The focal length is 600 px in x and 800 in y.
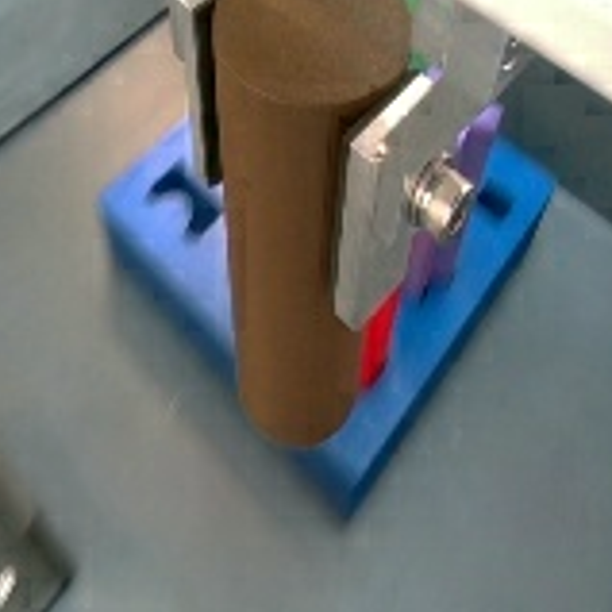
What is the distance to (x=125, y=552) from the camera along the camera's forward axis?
1.150 ft

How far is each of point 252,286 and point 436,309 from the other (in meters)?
0.257

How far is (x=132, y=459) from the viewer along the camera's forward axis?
0.377 m

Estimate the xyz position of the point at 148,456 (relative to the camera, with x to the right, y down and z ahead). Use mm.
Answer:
(-102, 73, 378)

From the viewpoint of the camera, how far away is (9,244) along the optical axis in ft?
1.460

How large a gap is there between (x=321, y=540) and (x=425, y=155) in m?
0.284

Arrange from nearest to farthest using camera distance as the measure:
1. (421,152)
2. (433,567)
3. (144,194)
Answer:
(421,152), (433,567), (144,194)

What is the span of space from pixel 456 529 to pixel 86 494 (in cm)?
23.0

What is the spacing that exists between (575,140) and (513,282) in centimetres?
10.0

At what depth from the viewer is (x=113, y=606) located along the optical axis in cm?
33.7

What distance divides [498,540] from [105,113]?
39.8 cm

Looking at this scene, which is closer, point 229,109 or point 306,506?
point 229,109

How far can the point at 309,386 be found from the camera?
0.526 ft

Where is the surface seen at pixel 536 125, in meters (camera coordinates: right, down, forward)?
(0.182, -0.107, 0.491)

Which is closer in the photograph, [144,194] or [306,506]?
[306,506]

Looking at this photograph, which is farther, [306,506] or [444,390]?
[444,390]

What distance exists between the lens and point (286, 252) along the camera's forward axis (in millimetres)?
130

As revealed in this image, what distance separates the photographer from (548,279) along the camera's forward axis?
460 mm

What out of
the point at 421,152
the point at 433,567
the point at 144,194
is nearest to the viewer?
the point at 421,152

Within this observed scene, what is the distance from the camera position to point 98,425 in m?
0.386

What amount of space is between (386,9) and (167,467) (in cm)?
29.9

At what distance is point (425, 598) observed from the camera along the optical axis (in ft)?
1.154

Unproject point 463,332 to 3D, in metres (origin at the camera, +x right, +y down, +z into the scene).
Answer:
(0.101, 0.013, 0.394)
